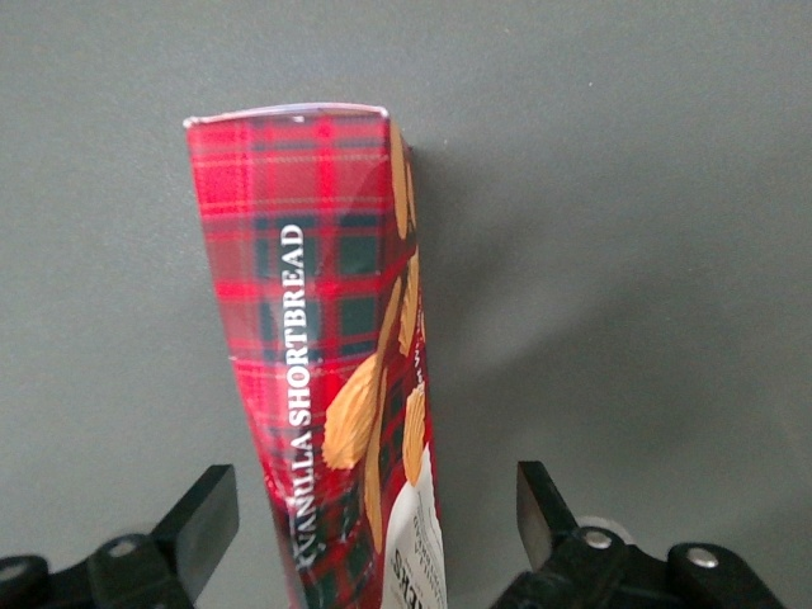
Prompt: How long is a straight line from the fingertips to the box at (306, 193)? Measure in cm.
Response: 10.5 cm

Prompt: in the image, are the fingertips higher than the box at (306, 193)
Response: no

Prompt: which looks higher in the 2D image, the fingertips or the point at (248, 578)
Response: the fingertips

